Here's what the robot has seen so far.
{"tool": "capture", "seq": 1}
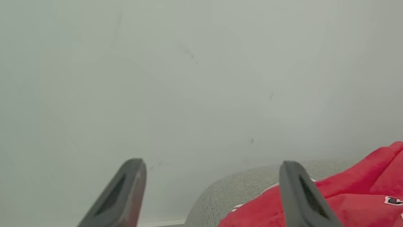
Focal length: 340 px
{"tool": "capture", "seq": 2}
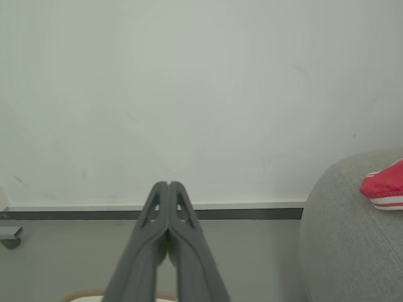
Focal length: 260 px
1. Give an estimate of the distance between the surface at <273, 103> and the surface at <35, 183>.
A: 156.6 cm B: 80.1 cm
B: 80.1 cm
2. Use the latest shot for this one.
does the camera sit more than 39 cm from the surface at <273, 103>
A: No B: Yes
B: Yes
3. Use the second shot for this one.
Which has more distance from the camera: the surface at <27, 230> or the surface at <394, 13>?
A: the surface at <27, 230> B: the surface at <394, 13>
A: the surface at <27, 230>
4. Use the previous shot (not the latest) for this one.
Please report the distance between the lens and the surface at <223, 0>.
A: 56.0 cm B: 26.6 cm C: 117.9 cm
A: 56.0 cm
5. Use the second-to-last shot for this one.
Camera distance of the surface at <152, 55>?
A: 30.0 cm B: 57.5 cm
B: 57.5 cm
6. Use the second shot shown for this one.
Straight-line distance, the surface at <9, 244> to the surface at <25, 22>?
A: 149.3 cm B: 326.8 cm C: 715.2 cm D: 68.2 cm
D: 68.2 cm
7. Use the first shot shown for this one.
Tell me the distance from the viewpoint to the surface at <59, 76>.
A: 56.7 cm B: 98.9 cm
A: 56.7 cm
